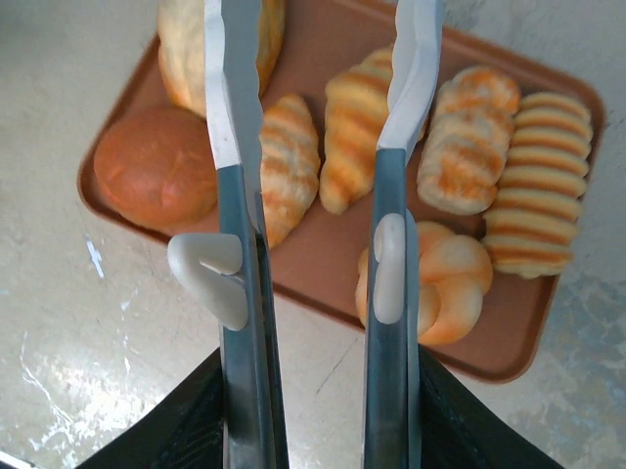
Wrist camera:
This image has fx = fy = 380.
Of the pale loaf at x=181, y=49 and the brown tray at x=323, y=264, which is farther away from the fingertips on the gripper? -> pale loaf
which way does the brown tray at x=323, y=264 need to move to get to the knot bun at x=440, y=283? left or right? -> right
how far and which way, in camera directions (left/right, up/down, forward/back), is the knot bun at x=440, y=283 from the round bun at x=156, y=166? (in metres) Count right and up and forward as positive. -> [0.197, -0.081, 0.007]
